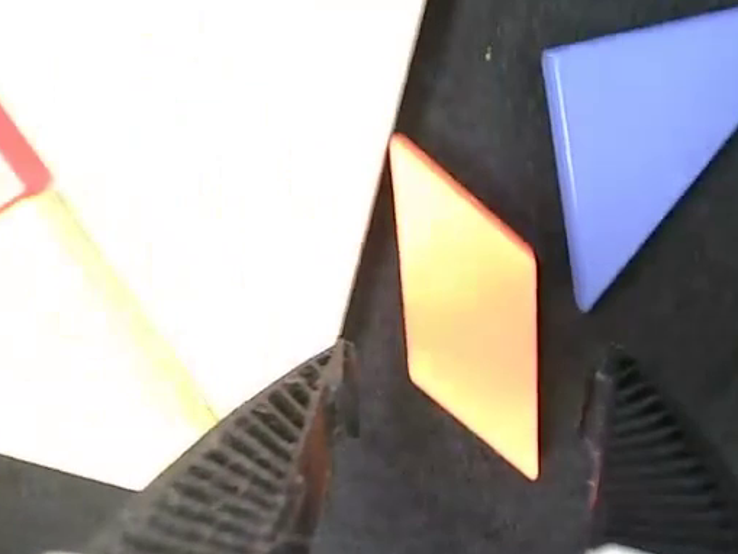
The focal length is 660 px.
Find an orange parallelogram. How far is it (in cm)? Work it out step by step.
Location: (469, 321)
Edges: (403, 312), (536, 301)
Size in the image = sqrt((536 - 403)^2 + (312 - 301)^2) = 133 px
Physical size ≈ 2.7 cm
Depth = focal length * physical size / size in the image = 660 * 2.7 / 133 = 13.4 cm
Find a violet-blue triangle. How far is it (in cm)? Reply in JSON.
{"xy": [650, 122], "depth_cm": 11.4}
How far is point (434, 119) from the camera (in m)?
0.12
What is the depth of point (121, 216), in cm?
13.0
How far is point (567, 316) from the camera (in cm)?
13.4
